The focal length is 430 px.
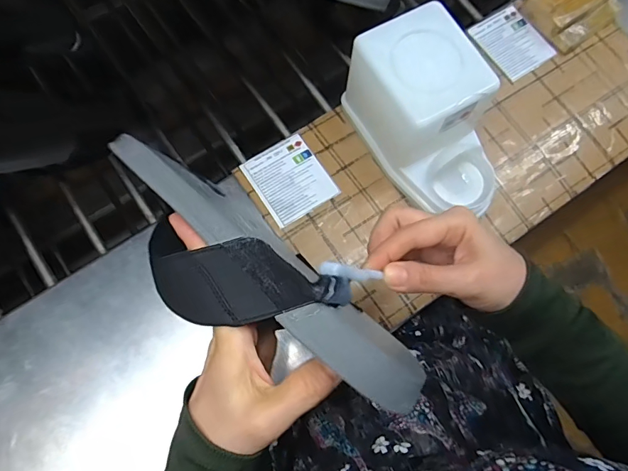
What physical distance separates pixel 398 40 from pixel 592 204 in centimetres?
129.3

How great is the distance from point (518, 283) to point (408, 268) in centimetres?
7.2

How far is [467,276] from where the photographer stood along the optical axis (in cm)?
25.9

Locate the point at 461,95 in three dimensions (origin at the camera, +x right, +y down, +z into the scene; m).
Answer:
(0.130, -0.122, 0.379)

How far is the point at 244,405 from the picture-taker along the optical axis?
220mm

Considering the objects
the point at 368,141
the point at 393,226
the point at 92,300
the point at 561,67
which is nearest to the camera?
the point at 393,226

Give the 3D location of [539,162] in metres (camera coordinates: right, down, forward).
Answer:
(0.252, -0.081, 0.477)

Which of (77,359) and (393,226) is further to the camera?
(77,359)

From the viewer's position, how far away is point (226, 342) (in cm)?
23.0

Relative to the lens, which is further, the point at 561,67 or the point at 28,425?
the point at 561,67

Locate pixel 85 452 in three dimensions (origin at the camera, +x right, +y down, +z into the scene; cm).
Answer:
(-21.0, 20.0, 38.5)

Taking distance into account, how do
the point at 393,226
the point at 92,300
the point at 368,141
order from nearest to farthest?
the point at 393,226
the point at 92,300
the point at 368,141

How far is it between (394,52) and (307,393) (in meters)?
0.310

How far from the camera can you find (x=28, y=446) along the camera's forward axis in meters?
0.385

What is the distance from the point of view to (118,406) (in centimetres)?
39.6

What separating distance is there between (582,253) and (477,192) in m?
1.117

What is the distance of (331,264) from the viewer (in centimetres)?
21.6

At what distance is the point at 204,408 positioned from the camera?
0.231 metres

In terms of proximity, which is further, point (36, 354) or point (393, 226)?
point (36, 354)

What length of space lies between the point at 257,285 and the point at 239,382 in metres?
0.053

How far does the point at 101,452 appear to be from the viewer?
1.260 feet

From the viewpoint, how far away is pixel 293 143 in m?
0.476

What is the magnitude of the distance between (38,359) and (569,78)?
25.87 inches
